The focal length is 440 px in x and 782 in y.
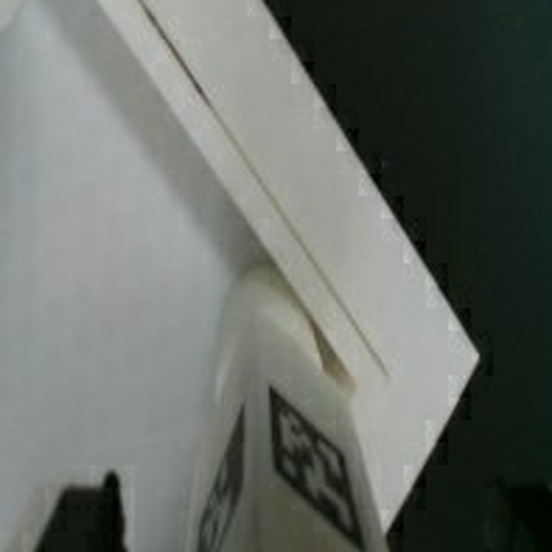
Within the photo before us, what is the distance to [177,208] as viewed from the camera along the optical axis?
0.15m

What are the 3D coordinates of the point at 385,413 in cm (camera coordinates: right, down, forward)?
(3.3, 2.4, 13.6)

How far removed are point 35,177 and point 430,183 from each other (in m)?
0.13

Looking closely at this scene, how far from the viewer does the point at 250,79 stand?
11.8 cm

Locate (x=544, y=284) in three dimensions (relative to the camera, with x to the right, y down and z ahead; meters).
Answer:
(0.099, 0.002, 0.163)

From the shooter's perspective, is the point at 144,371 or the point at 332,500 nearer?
the point at 332,500

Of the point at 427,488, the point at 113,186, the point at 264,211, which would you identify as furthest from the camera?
the point at 427,488

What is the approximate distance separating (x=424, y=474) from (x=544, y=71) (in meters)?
0.09

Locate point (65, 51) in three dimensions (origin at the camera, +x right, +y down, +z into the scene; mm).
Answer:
(-65, -39, 138)

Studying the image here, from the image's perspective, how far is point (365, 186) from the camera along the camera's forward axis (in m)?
0.12

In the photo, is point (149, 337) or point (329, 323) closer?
point (329, 323)

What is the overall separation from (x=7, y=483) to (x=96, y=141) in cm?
7.7

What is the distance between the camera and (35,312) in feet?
0.49

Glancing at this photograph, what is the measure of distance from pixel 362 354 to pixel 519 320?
0.07 metres

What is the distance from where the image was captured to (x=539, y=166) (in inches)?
6.17

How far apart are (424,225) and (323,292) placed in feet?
0.16

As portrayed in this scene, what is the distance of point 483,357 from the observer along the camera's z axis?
166 mm

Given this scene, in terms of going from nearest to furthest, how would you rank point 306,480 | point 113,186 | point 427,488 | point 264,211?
point 306,480
point 264,211
point 113,186
point 427,488

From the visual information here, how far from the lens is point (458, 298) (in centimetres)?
16.2

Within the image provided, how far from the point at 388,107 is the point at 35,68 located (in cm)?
11.3

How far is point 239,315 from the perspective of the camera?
0.446 ft

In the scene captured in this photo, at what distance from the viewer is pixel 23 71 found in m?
0.14

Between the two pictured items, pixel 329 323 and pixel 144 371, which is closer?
pixel 329 323
